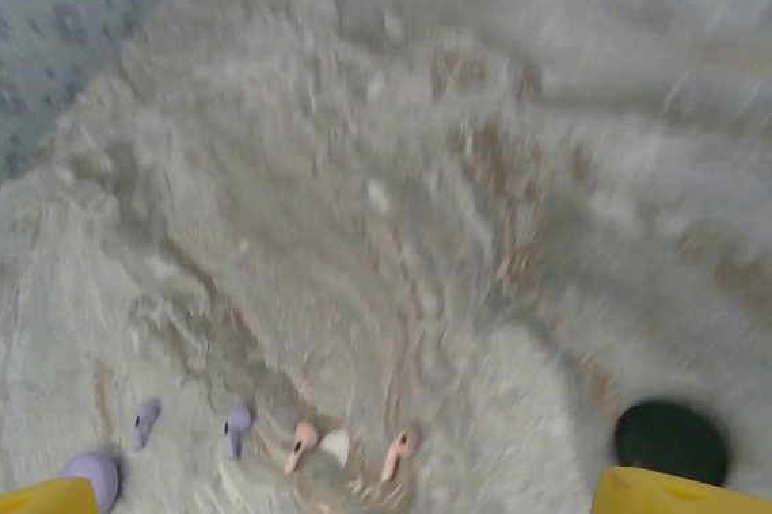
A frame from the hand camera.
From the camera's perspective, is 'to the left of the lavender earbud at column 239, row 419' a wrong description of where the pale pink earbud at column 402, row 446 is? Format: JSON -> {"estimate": "yes"}
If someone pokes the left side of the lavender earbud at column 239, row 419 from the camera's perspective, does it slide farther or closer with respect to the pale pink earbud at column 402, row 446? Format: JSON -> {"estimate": "closer"}
